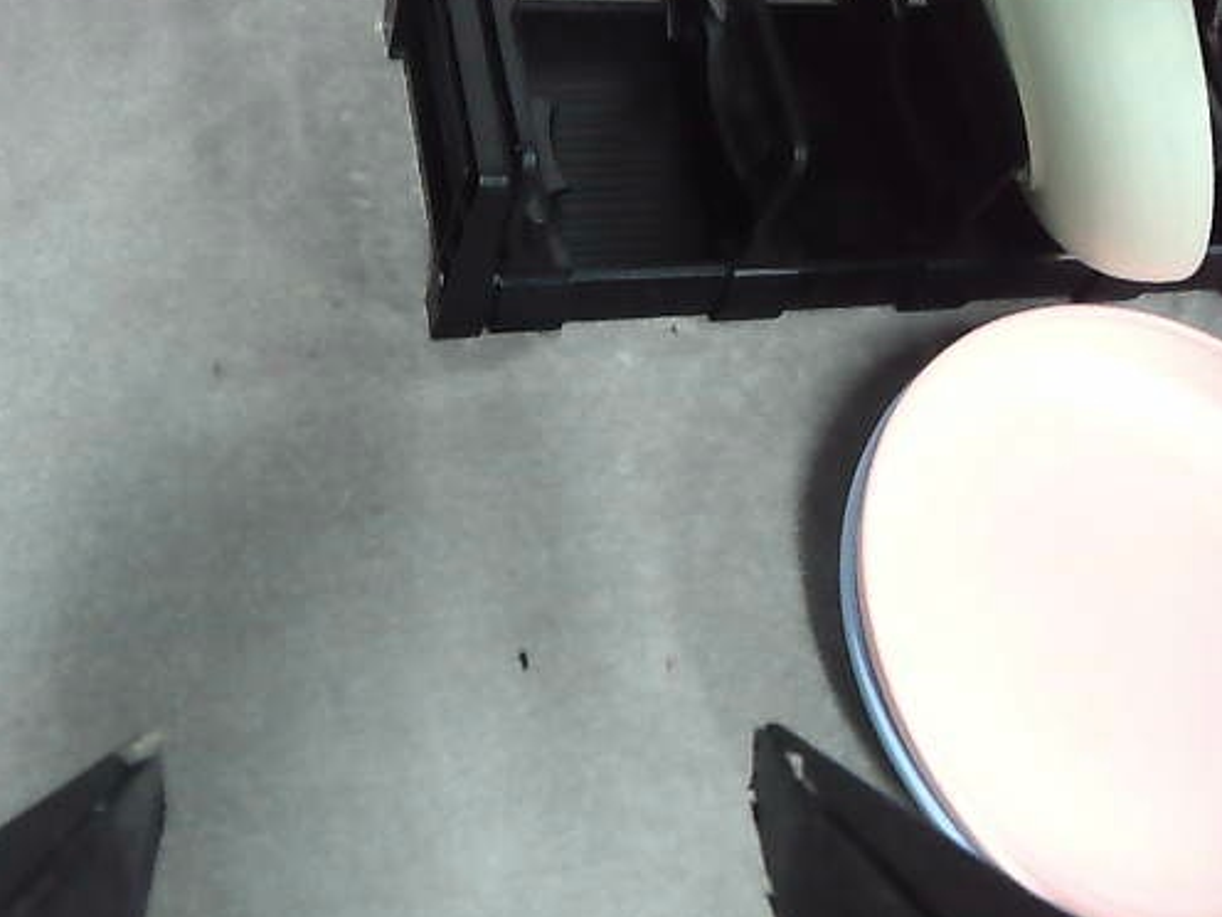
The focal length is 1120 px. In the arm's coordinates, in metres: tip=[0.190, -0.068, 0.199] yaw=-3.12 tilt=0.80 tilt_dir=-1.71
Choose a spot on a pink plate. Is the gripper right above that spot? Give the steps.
Pink plate: pixel (1048, 489)
Going straight down, the gripper lands at: (353, 910)
Gap right in the image ≈ 0.220 m
Gap up in the image ≈ 0.129 m
Image right, in the arm's axes = (cos(yaw), sin(yaw)) = (cos(-3.12), sin(-3.12)) = (-1.000, -0.022)
Image up, in the arm's axes = (-sin(yaw), cos(yaw)) = (0.022, -1.000)
Move = gap right × image right + gap up × image up = 0.220 × (-1.000, -0.022) + 0.129 × (0.022, -1.000) = (-0.217, -0.134) m
Goal = tip + move = (0.190, -0.068) + (-0.217, -0.134) = (-0.027, -0.202) m
Length of the move = √((-0.217)² + (-0.134)²) = 0.255 m
Lined up (within 0.02 m)? 0.255 ≥ 0.02, so no
